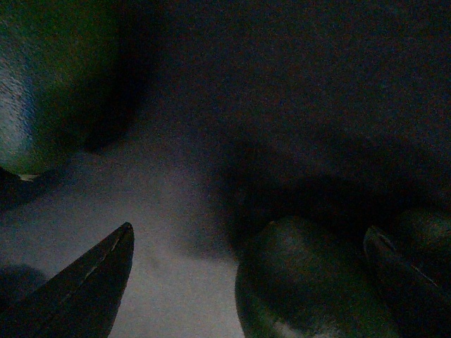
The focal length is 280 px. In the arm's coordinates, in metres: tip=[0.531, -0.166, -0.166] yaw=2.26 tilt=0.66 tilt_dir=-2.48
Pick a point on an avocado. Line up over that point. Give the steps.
Avocado: at (311, 282)
Going straight down, the gripper lands at: (239, 228)
Offset right in the picture ≈ 0.019 m
Offset up in the picture ≈ -0.013 m
Picture right, in the arm's axes = (cos(yaw), sin(yaw)) = (cos(2.26), sin(2.26)) = (-0.636, 0.772)
Picture up, in the arm's axes = (-sin(yaw), cos(yaw)) = (-0.772, -0.636)
Move = offset right · picture right + offset up · picture up = 0.019 · (-0.636, 0.772) + (-0.013) · (-0.772, -0.636) = (-0.002, 0.023) m
Target = tip + move = (0.531, -0.166) + (-0.002, 0.023) = (0.529, -0.143) m
Distance to move = √((-0.002)² + 0.023²) = 0.023 m
Already lined up (within 0.02 m)? 0.023 ≥ 0.02, so no
